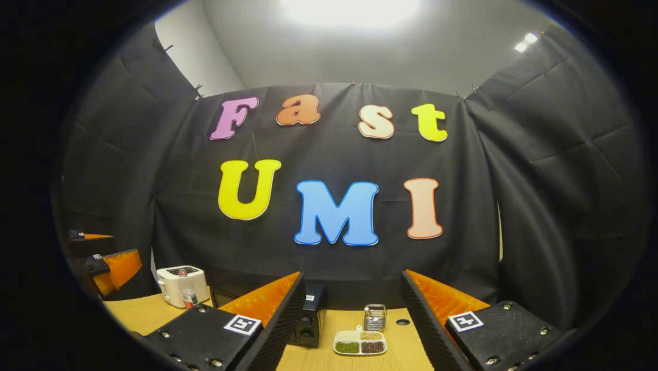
From this vantage point, how far off is point column 186, row 232?
84.1 centimetres.
Which is closest to the camera between point column 350, row 295 and point column 215, row 241?
Point column 350, row 295.
Tell me how far into the scene point column 339, row 230 sits, measured from the camera.
76.3 centimetres.
What is the depth value of point column 479, row 228?
68.2 centimetres.
Could you check if point column 404, row 264 is closer to the camera than 40 centimetres? True or false?
False.
need distance point column 186, row 232 to point column 479, row 228
150.5 centimetres.
Can you measure point column 345, row 249 to point column 350, row 295?
22.8 centimetres.
